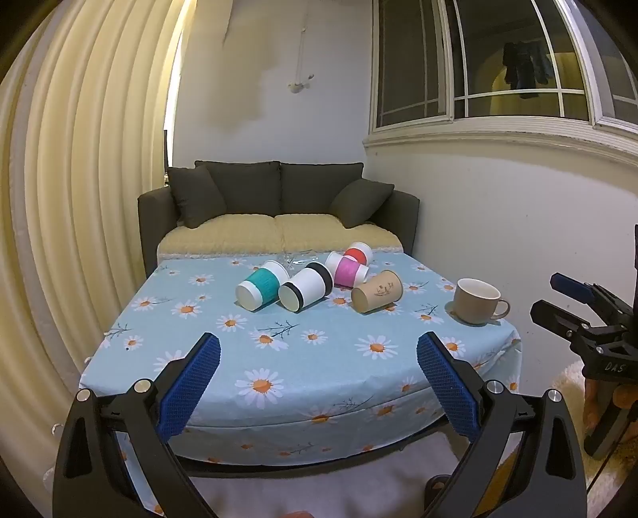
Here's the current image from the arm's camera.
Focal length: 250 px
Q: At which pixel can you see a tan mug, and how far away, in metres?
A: (477,305), 0.396 m
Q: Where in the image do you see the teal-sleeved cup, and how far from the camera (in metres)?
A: (261,291), 0.431 m
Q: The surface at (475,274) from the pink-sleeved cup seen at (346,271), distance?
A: roughly 0.635 m
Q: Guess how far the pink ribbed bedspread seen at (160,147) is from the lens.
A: I don't see the pink ribbed bedspread anywhere in the frame.
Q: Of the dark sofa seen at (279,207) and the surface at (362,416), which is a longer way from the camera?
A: the dark sofa seen at (279,207)
